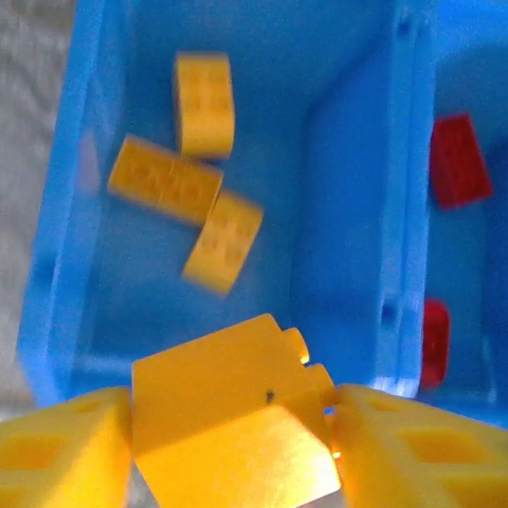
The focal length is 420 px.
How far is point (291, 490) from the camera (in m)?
0.087
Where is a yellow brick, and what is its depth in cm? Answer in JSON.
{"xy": [221, 403], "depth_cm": 8.3}
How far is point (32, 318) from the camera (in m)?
0.152
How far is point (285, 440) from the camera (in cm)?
8.3
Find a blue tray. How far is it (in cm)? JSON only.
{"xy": [57, 266], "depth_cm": 15.6}
